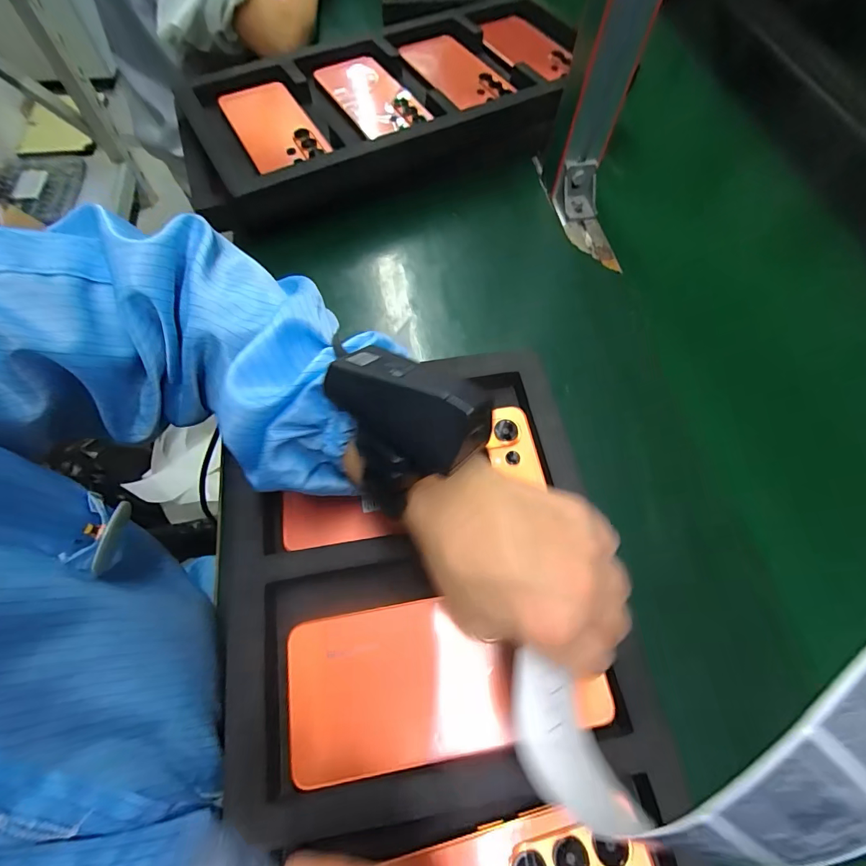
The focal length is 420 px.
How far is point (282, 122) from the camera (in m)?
0.437
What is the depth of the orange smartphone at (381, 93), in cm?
47.2
